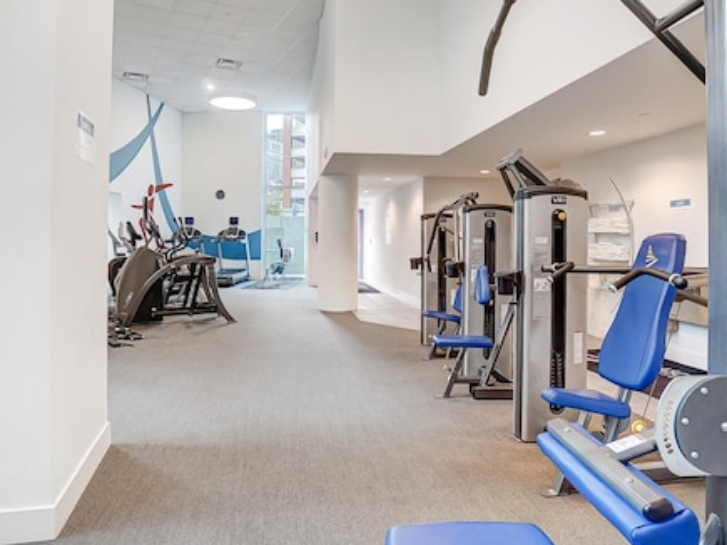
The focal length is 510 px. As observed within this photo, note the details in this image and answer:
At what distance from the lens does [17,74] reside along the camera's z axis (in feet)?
6.12

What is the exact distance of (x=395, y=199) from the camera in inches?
456

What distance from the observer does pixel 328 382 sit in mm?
4299

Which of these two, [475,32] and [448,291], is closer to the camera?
[475,32]

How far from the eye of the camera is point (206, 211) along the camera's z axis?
1405 cm

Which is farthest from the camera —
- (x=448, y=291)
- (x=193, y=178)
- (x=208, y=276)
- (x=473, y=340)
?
(x=193, y=178)

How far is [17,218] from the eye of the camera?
73.8 inches

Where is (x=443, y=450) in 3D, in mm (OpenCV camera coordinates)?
(455, 1012, 2913)

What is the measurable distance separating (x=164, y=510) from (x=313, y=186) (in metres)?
9.74

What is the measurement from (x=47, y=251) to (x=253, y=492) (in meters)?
1.38

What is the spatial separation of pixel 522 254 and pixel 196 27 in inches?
277

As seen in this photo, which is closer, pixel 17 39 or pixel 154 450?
pixel 17 39

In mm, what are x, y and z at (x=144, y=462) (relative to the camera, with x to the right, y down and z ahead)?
(-1153, 997, 2651)

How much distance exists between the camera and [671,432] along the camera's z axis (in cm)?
108

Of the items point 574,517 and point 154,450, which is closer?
point 574,517

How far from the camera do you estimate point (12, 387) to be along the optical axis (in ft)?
6.24

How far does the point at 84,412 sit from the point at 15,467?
0.47 metres

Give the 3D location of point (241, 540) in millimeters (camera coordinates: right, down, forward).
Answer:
(-477, 1045, 1980)

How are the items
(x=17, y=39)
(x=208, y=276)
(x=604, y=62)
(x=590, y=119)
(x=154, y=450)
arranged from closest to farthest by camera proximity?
(x=17, y=39) < (x=154, y=450) < (x=604, y=62) < (x=590, y=119) < (x=208, y=276)

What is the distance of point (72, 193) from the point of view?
2.13 meters

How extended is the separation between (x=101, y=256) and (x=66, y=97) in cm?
85

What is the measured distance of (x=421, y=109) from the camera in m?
6.28

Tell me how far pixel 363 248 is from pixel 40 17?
1552 cm
